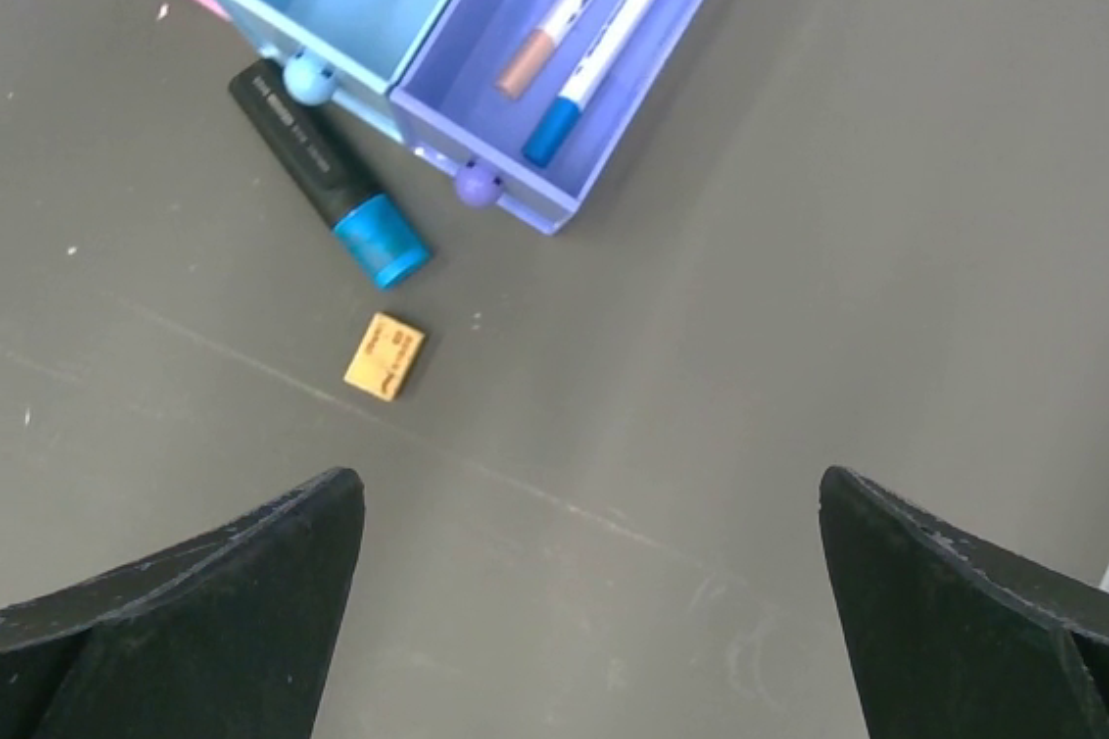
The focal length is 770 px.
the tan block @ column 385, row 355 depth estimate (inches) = 12.9
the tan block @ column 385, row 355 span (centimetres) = 3.4
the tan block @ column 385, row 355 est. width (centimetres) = 2.3
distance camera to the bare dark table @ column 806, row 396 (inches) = 14.4
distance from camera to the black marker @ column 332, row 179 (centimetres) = 31.8
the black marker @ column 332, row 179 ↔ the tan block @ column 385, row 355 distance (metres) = 0.076
